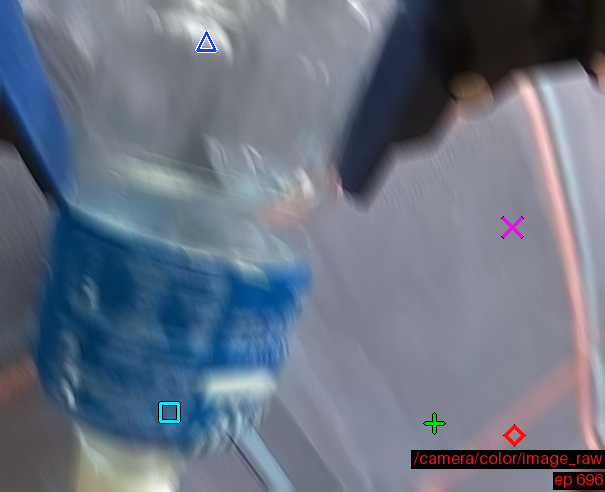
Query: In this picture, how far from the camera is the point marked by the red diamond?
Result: 9.0 inches.
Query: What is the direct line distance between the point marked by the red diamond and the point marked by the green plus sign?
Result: 2.3 inches.
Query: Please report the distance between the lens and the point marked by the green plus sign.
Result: 8.1 inches.
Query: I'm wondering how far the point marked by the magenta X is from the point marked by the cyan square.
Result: 6.2 inches.
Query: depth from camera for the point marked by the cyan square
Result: 3.8 inches.
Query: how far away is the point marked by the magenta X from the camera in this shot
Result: 7.6 inches.
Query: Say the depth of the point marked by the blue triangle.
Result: 3.8 inches.
